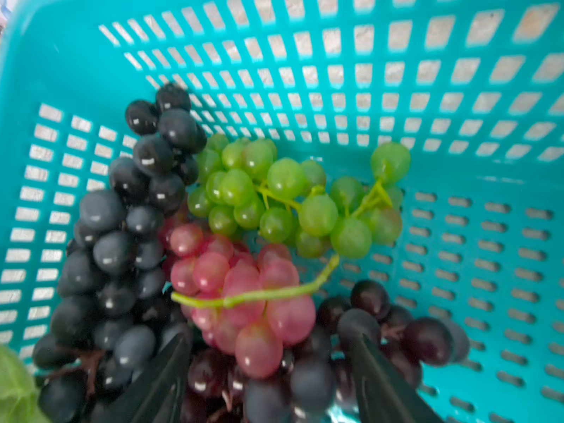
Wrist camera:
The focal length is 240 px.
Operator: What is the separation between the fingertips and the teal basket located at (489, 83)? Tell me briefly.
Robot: approx 4.6 inches
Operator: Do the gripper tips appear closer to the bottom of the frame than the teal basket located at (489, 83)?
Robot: yes
